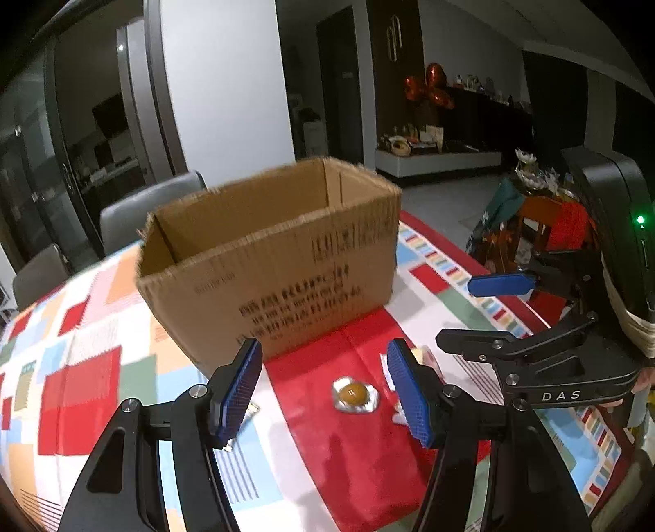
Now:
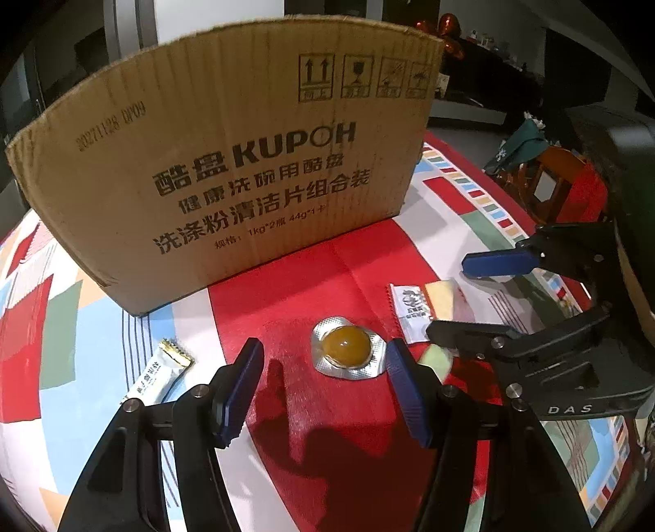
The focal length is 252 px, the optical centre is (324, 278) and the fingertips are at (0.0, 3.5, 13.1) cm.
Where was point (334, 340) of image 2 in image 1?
[345, 390]
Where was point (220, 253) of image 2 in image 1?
[273, 343]
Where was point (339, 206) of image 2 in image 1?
[345, 309]
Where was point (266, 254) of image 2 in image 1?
[301, 341]
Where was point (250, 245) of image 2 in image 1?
[291, 337]
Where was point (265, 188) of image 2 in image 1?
[300, 307]
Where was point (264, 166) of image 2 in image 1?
[298, 297]
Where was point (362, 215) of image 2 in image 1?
[361, 310]
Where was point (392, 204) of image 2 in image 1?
[381, 298]
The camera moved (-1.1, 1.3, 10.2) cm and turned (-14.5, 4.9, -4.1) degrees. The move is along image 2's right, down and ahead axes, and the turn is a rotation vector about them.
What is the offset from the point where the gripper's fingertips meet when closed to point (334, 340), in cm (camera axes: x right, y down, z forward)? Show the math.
Match in image 1: (345, 390)
Lens distortion: too large to triangulate
Depth by eye: about 13.5 cm
Right of the camera = (x - centre x) * depth / focal length = (334 - 324) * 13.5 / 252 = 0.5 cm
Down from the camera = (y - centre y) * depth / focal length = (340 - 278) * 13.5 / 252 = 3.3 cm
Offset = (right, down, depth) - fingertips = (0.5, 3.3, 13.5) - (0.0, 3.5, 13.1) = (0.5, -0.2, 0.4) cm
Between the fingers? yes
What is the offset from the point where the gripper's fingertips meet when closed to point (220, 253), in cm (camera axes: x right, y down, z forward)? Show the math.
Match in image 1: (273, 343)
Lens distortion: too large to triangulate
Depth by eye: about 14.3 cm
Right of the camera: about -6.3 cm
Down from the camera: about -1.5 cm
Offset = (right, down, depth) - fingertips = (-6.3, -1.5, 14.3) - (0.0, 3.5, 13.1) = (-6.3, -5.0, 1.2) cm
Between the fingers? no
